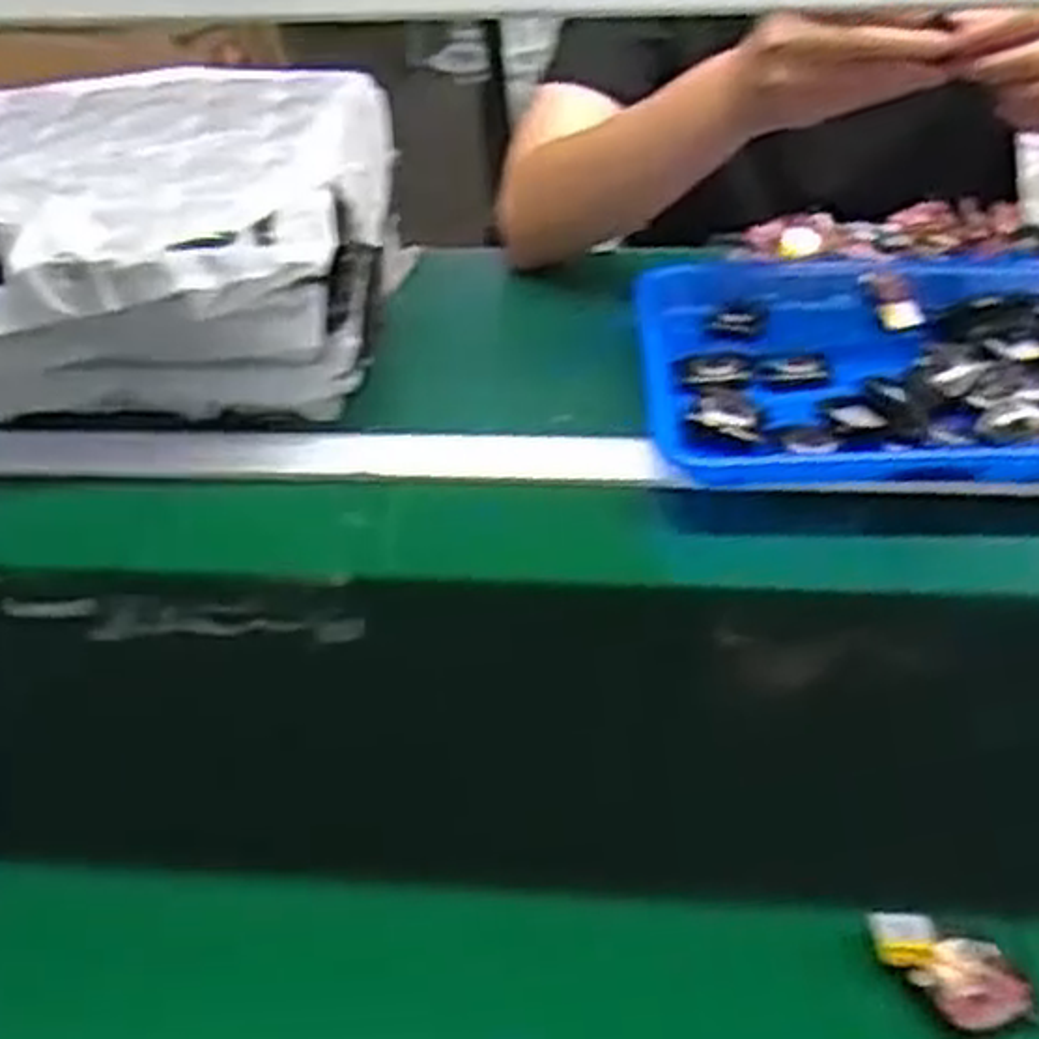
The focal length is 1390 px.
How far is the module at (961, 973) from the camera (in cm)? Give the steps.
Opposite edges: (877, 911), (1002, 1030)
Physical span ~ 6.3 cm
Apparent span = sqrt((1002 - 877)**2 + (1030 - 911)**2) = 173 px
Distance = focal length * physical span / apparent span = 1390 * 6.3 / 173 = 50.6 cm
